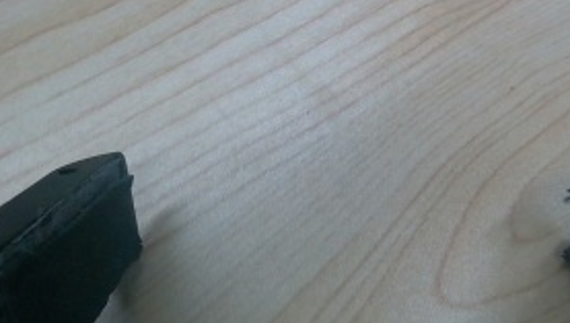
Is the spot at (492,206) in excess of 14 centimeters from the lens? no
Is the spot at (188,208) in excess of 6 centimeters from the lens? yes
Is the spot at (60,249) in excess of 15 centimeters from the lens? no
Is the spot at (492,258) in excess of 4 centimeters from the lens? yes
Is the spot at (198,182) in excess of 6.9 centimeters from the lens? yes
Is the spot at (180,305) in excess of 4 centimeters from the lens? yes
